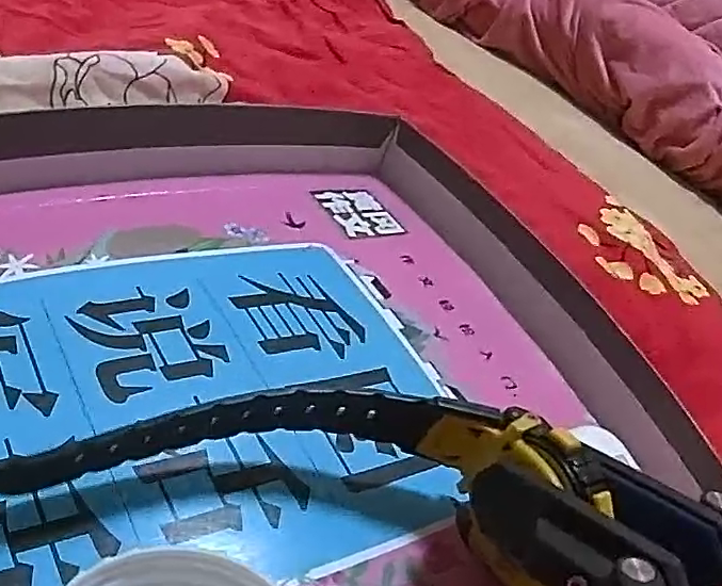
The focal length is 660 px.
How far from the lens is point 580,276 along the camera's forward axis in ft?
1.044

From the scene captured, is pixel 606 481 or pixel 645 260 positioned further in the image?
pixel 645 260

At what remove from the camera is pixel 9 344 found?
0.510 feet

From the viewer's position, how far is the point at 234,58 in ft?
1.309

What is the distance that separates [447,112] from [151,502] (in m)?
0.376

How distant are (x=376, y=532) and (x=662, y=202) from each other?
52.9 centimetres

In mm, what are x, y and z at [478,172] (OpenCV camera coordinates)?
(73, -74, 389)

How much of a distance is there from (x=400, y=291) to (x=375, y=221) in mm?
45

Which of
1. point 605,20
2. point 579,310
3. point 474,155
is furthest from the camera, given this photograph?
point 605,20

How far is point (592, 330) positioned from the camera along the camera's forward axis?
236 mm

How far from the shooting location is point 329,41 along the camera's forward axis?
46.7 cm

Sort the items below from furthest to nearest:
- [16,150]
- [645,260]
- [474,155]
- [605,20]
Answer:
[605,20] → [474,155] → [645,260] → [16,150]

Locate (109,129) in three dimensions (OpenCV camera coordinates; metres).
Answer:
(-0.088, -0.063, 0.224)

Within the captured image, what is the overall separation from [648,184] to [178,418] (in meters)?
0.588

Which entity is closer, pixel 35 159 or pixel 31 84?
pixel 35 159

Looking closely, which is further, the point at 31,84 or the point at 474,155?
the point at 474,155

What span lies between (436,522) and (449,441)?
27 mm

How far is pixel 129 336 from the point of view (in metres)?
0.174

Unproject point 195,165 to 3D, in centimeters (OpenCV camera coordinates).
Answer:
(-6.3, -5.2, 25.1)

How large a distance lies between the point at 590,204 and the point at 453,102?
0.395 ft

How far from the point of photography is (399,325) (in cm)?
22.7

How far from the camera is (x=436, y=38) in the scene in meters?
0.696

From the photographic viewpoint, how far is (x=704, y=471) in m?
0.199
